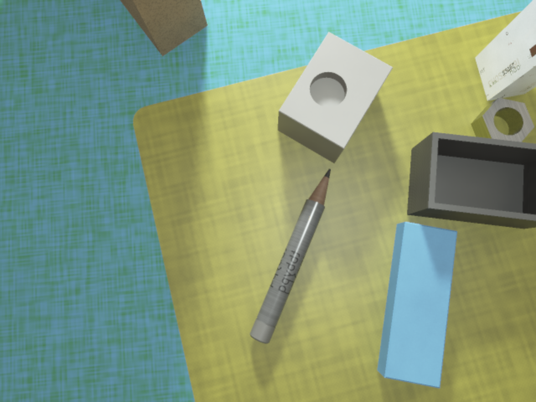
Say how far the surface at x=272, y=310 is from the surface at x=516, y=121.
~22 cm
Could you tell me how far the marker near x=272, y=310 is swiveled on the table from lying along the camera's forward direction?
~26 degrees
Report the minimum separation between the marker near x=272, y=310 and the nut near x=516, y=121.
~11 cm
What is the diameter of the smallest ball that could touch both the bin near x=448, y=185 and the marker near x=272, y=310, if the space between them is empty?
~6 cm
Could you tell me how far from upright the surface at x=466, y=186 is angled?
~90 degrees
